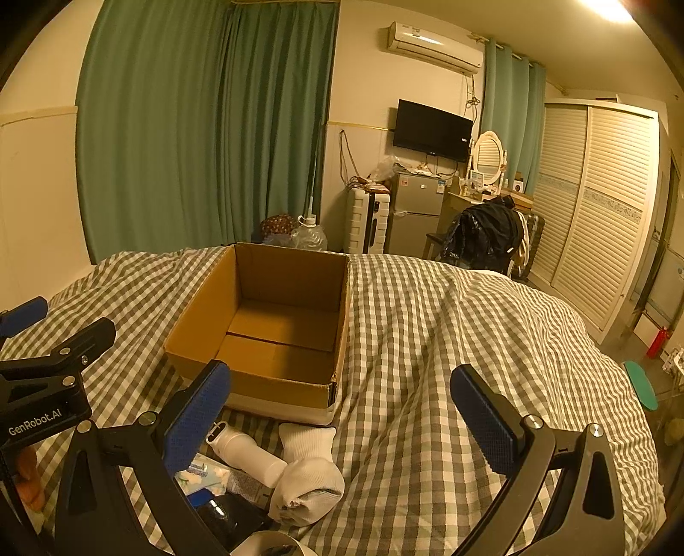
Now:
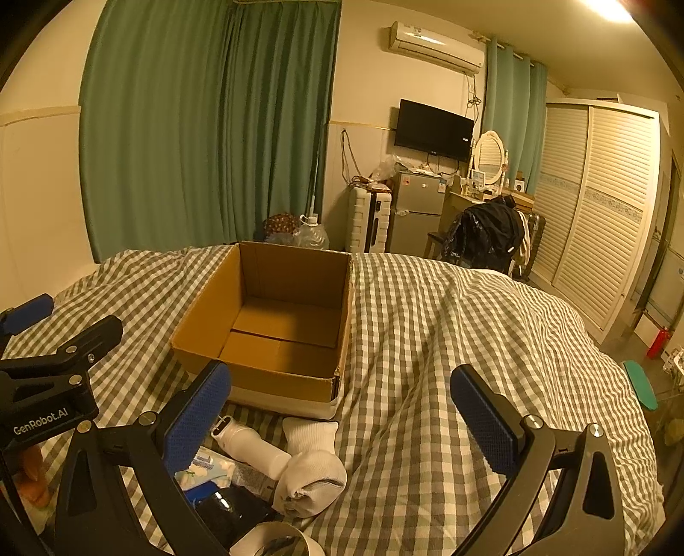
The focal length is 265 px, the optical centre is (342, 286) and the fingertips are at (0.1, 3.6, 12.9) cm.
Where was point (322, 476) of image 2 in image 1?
[318, 485]
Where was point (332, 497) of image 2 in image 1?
[329, 506]
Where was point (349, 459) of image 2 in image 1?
[347, 466]
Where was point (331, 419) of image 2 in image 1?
[329, 425]
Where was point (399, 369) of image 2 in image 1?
[399, 373]
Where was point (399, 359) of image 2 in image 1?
[399, 363]
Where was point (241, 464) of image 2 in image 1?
[236, 471]
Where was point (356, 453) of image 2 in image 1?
[354, 459]
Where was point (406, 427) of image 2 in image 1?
[406, 434]
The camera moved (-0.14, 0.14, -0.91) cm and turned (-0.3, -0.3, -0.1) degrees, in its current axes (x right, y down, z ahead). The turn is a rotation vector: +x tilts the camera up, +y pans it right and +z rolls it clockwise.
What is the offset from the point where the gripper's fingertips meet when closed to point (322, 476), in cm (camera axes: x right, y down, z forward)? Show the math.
Same point in image 1: (318, 485)
Lens distortion: too large to triangulate
Estimated depth ~ 17.3 cm
Right of the camera ~ -1.6 cm
Down from the camera ~ 15.4 cm
From the fingertips = (right, down, depth) - fingertips = (-1.6, 15.4, 17.3) - (0.1, 3.6, 12.9) = (-1.7, 11.8, 4.4) cm
Between the fingers? no
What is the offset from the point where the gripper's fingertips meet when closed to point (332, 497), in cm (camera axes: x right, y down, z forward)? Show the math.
Same point in image 1: (329, 506)
Lens distortion: too large to triangulate
Estimated depth ~ 17.3 cm
Right of the camera ~ -0.8 cm
Down from the camera ~ 18.1 cm
From the fingertips = (right, down, depth) - fingertips = (-0.8, 18.1, 17.3) - (0.1, 3.6, 12.9) = (-0.9, 14.5, 4.4) cm
Between the fingers? no
